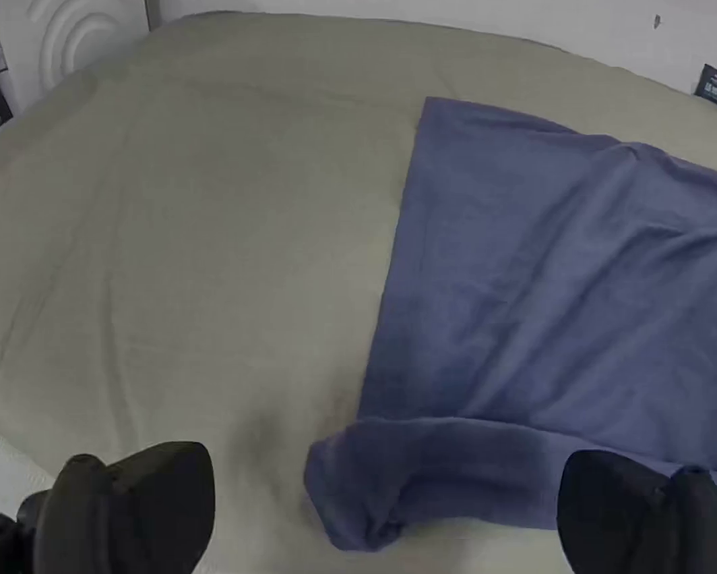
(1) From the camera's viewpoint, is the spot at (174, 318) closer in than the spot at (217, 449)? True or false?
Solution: false
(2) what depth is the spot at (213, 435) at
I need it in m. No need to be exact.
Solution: It's 0.18 m away.
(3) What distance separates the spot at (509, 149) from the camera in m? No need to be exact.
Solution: Depth: 0.36 m.
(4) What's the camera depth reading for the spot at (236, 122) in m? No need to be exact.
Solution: Maybe 0.39 m.
